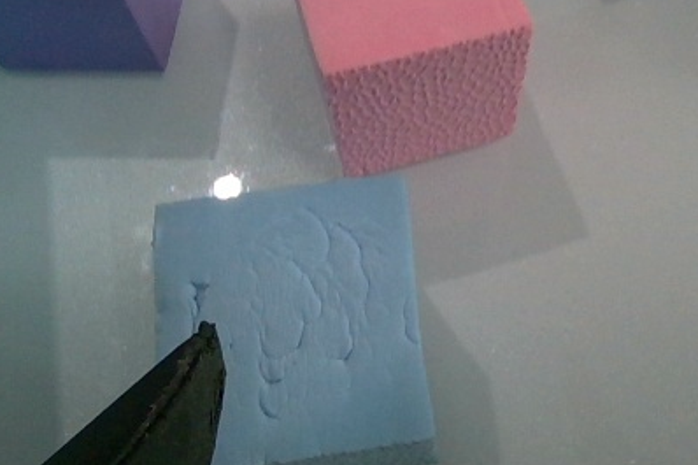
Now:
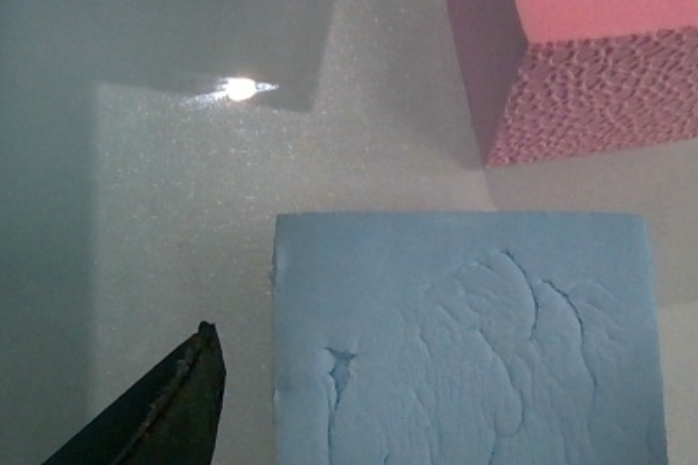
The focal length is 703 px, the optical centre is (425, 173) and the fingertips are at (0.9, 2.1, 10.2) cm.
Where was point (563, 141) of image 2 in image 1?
[397, 149]
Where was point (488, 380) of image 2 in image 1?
[297, 289]
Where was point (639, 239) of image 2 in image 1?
[398, 189]
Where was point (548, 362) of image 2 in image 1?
[338, 273]
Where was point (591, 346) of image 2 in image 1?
[367, 260]
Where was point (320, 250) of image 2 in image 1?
[184, 222]
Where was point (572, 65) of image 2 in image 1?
[364, 87]
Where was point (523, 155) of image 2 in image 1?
[371, 165]
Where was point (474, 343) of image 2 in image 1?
[288, 267]
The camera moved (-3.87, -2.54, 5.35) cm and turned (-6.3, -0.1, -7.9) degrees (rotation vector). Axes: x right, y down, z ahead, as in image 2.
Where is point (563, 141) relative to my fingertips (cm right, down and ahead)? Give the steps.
Same point in image 1: (397, 149)
Lens distortion: small
Corrected for the turn = (397, 149) rotated by (6.3, 0.1, 7.9) degrees = (407, 68)
Disparity in x = 407 - 563 = -156 px
Pixels from centre = 407 - 425 = -18 px
Depth = (focal length × move right - pixels from centre × move ahead) / disparity = (703 × (-3.87) - (-18) × 5.35) / (-156) = (-2720.61 - (-96.3)) / (-156) = -2624.31 / (-156) = 16.8 cm
Right of the camera = (x - centre x) × depth / focal length = (563 - 425) × 16.8 / 703 = 3.3 cm
Down from the camera = (y - centre y) × depth / focal length = (141 - 173) × 16.8 / 703 = -0.8 cm
From the fingertips = (right, down, depth) - fingertips = (3.3, -0.8, 16.8) - (0.9, 2.1, 10.2) = (2.4, -2.9, 6.6) cm
Is that point where the fingertips would close? no
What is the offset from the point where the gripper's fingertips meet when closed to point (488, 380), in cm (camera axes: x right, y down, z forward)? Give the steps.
Same point in image 1: (297, 289)
Lens distortion: small
Corrected for the turn = (297, 289) rotated by (6.3, 0.1, 7.9) degrees = (290, 193)
Disparity in x = 290 - 488 = -198 px
Pixels from centre = 290 - 425 = -135 px
Depth = (focal length × move right - pixels from centre × move ahead) / disparity = (703 × (-3.87) - (-135) × 5.35) / (-198) = (-2720.61 - (-722.25)) / (-198) = -1998.36 / (-198) = 10.1 cm
Right of the camera = (x - centre x) × depth / focal length = (488 - 425) × 10.1 / 703 = 0.9 cm
Down from the camera = (y - centre y) × depth / focal length = (380 - 173) × 10.1 / 703 = 3.0 cm
From the fingertips = (right, down, depth) - fingertips = (0.9, 3.0, 10.1) - (0.9, 2.1, 10.2) = (0.0, 0.9, -0.1) cm
Is that point where the fingertips would close? yes
